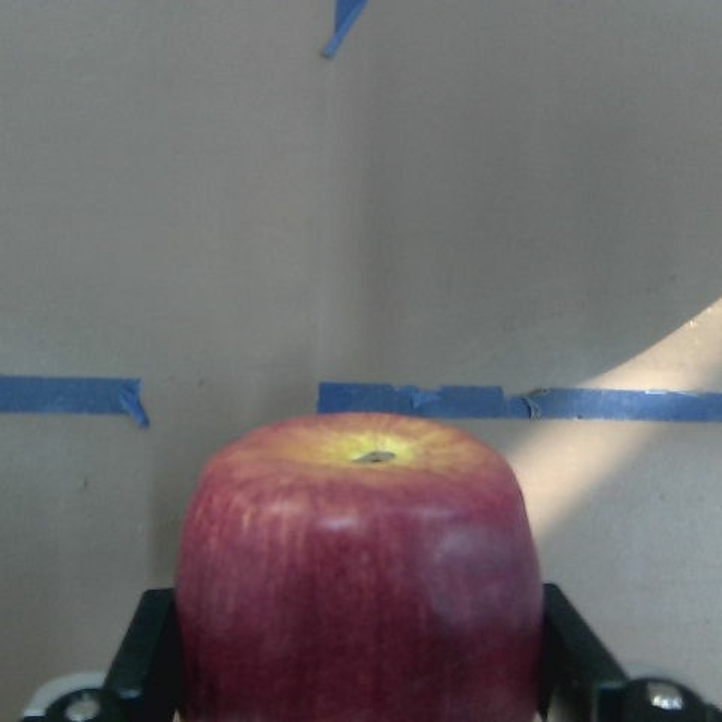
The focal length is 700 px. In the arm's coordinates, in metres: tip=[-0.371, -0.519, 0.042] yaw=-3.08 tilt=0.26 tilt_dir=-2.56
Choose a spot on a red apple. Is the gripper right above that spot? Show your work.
Red apple: pixel (357, 582)
Where the gripper would land: (346, 614)
Error right in the image ≈ -0.009 m
Error up in the image ≈ 0.019 m
Image right, in the arm's axes = (cos(yaw), sin(yaw)) = (cos(-3.08), sin(-3.08)) = (-0.998, -0.062)
Image up, in the arm's axes = (-sin(yaw), cos(yaw)) = (0.062, -0.998)
Move = error right × image right + error up × image up = -0.009 × (-0.998, -0.062) + 0.019 × (0.062, -0.998) = (0.010, -0.018) m
Target = tip + move = (-0.371, -0.519) + (0.010, -0.018) = (-0.361, -0.537) m
Length of the move = √(0.010² + (-0.018)²) = 0.021 m
Lined up (within 0.02 m)? 0.021 ≥ 0.02, so no
